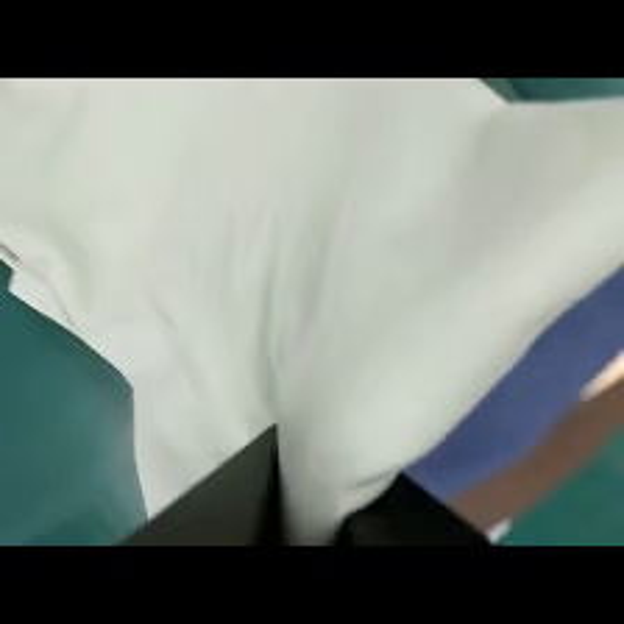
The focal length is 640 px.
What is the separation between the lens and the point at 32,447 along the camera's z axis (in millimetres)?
422

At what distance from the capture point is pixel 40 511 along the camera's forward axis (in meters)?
0.42

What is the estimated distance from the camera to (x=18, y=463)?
42.3cm

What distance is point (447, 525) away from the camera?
113 millimetres

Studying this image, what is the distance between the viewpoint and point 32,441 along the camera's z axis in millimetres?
422
